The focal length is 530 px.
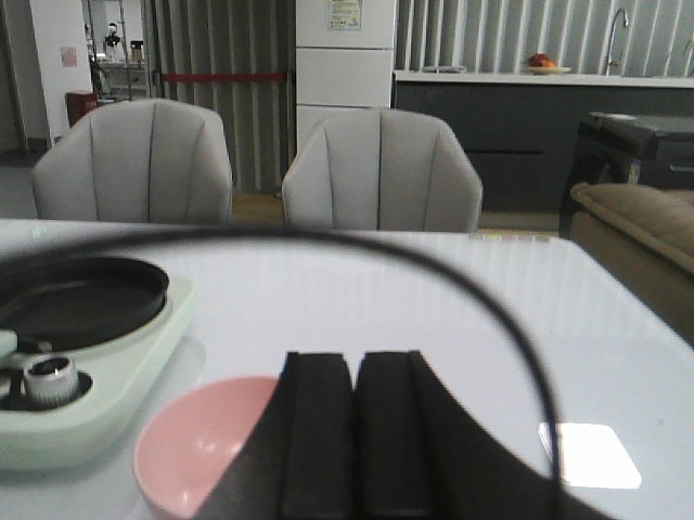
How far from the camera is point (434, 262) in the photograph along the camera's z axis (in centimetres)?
79.7

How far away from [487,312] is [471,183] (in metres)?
0.650

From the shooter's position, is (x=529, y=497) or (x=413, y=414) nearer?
(x=529, y=497)

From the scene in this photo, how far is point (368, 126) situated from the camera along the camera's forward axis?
4.468 ft

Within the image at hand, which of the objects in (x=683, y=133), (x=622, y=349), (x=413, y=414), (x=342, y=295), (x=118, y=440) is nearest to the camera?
(x=413, y=414)

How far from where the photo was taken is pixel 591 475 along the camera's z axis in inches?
15.64

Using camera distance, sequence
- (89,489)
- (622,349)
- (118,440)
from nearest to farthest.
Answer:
1. (89,489)
2. (118,440)
3. (622,349)

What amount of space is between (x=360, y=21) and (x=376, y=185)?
2.075 m

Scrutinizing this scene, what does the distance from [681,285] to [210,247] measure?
0.980 m

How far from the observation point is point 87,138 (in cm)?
133.6

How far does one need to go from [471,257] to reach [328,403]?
0.755m

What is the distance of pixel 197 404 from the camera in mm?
385

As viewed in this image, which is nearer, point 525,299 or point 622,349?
point 622,349

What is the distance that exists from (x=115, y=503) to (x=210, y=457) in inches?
2.69

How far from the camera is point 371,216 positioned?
53.86 inches

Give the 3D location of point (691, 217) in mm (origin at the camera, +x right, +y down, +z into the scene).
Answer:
(822, -72, 1274)

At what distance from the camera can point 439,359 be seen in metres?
0.543

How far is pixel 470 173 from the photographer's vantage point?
1.250 metres

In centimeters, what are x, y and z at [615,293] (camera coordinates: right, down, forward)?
(35.7, 6.0, 70.8)

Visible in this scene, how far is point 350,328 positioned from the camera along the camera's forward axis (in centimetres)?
60.1

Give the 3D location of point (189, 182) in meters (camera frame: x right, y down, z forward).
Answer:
(-0.387, -0.163, 1.340)

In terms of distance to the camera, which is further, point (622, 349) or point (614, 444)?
point (622, 349)

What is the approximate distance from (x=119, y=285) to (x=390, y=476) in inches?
20.97
